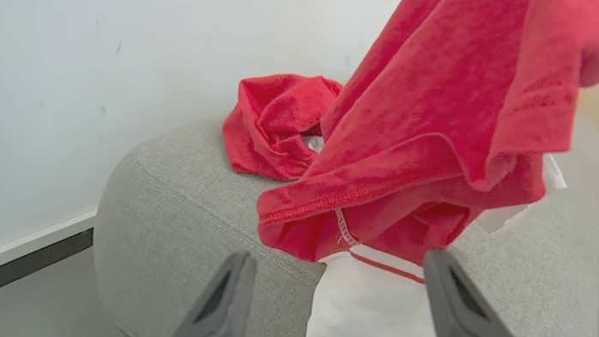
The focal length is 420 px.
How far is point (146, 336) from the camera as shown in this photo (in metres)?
0.498

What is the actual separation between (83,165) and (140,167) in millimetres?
302

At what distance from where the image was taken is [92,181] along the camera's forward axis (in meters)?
0.750

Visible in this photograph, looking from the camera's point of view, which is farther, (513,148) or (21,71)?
(21,71)

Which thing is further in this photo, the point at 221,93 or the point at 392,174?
the point at 221,93

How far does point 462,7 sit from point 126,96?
0.669m

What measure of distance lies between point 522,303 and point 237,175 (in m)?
0.310

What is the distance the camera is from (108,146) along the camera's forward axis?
0.745 metres

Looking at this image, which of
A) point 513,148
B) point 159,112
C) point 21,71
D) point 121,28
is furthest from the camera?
point 159,112

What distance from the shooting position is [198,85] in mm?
858

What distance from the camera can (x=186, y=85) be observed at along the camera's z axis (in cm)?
83.3

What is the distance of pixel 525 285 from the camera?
0.381 m

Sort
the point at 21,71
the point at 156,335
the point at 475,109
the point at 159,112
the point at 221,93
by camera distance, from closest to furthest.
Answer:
the point at 475,109 → the point at 156,335 → the point at 21,71 → the point at 159,112 → the point at 221,93

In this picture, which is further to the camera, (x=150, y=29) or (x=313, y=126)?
(x=150, y=29)

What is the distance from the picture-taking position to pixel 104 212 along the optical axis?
0.493m

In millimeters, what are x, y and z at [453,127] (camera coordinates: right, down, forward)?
(59, -16, 161)

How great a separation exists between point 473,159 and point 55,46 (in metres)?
0.626

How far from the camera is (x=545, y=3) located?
5.07 inches

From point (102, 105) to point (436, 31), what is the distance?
2.132 ft

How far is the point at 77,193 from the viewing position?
734mm

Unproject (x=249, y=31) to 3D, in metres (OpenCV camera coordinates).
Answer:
(-0.099, -0.273, 0.903)

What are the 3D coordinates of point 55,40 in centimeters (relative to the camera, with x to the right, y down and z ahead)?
(-32.6, -17.0, 61.0)

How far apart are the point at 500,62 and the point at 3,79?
621mm
